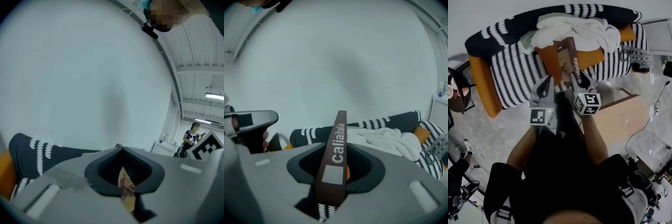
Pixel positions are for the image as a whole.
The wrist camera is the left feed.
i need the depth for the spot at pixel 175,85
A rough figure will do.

About 1693 mm

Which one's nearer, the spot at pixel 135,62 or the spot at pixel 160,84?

The spot at pixel 135,62

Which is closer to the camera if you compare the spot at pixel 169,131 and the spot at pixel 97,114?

The spot at pixel 97,114

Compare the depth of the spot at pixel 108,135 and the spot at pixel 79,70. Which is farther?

The spot at pixel 108,135

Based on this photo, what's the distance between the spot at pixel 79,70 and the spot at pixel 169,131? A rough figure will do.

About 3515 mm

